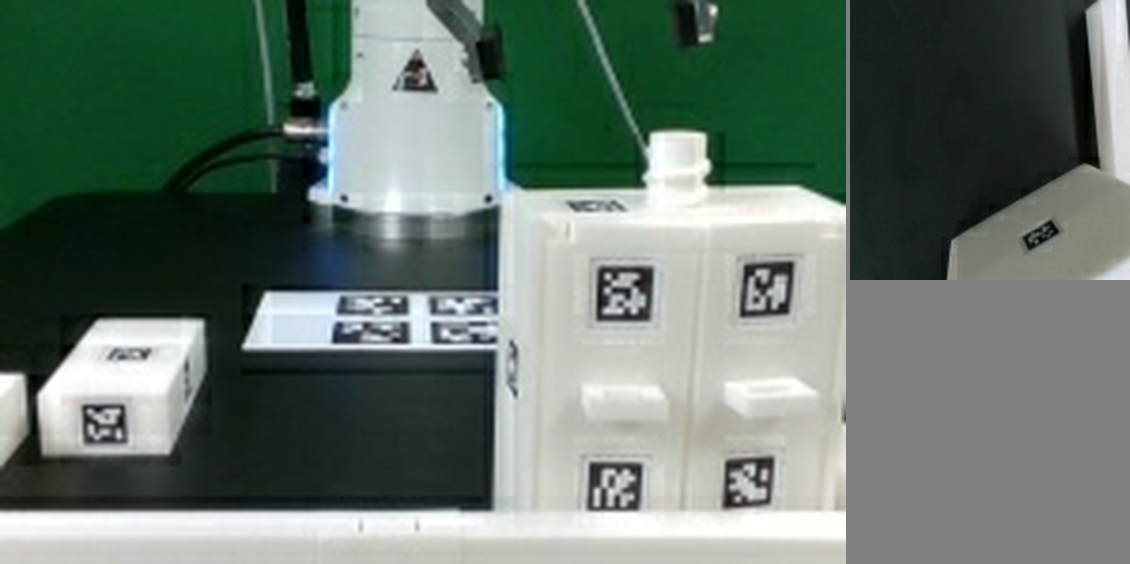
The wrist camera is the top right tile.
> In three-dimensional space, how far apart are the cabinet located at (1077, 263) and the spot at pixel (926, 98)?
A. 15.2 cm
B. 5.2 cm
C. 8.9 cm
A.
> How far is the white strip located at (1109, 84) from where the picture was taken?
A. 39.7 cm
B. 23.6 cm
B.
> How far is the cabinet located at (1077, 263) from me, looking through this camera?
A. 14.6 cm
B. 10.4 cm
A.
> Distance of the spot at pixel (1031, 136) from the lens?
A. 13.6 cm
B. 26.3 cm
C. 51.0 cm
B.
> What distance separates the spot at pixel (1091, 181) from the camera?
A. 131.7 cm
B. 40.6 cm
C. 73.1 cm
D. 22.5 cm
D.
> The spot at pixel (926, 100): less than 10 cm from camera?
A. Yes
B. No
B.
